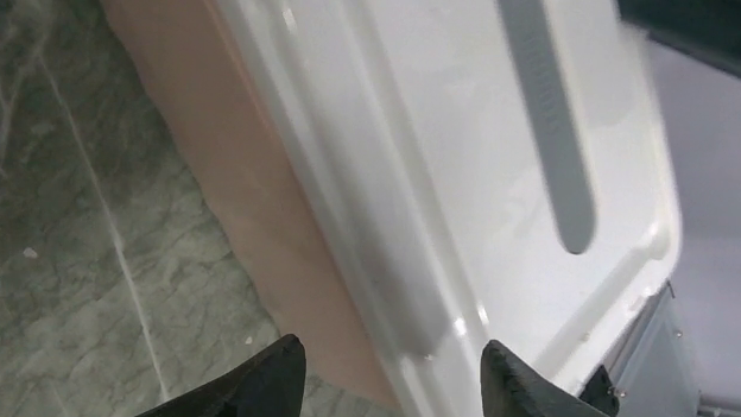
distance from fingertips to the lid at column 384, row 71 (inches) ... 3.2
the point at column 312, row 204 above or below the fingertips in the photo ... above
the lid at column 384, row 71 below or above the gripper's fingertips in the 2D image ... above
